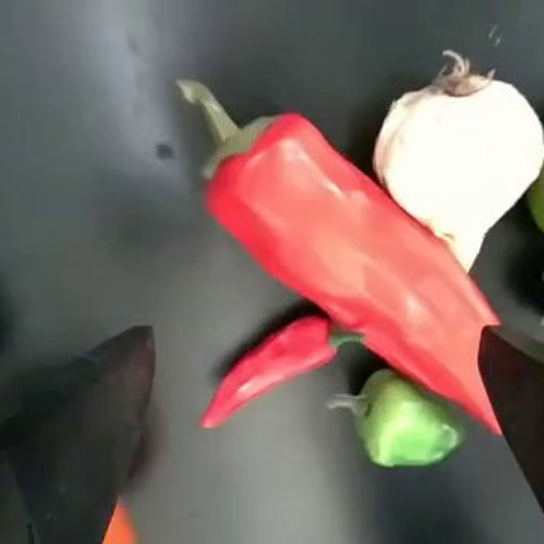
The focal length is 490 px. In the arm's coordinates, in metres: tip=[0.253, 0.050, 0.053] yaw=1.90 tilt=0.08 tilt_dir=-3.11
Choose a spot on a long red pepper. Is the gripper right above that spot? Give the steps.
Long red pepper: pixel (346, 256)
Where the gripper would land: (318, 304)
Gap right in the image ≈ 0.007 m
Gap up in the image ≈ 0.014 m
Image right, in the arm's axes = (cos(yaw), sin(yaw)) = (cos(1.90), sin(1.90)) = (-0.323, 0.946)
Image up, in the arm's axes = (-sin(yaw), cos(yaw)) = (-0.946, -0.323)
Move = gap right * image right + gap up * image up = 0.007 * (-0.323, 0.946) + 0.014 * (-0.946, -0.323) = (-0.016, 0.002) m
Goal = tip + move = (0.253, 0.050) + (-0.016, 0.002) = (0.237, 0.052) m
Distance to move = sqrt((-0.016)^2 + 0.002^2) = 0.016 m
Lined up (within 0.02 m)? 0.016 < 0.02, so yes
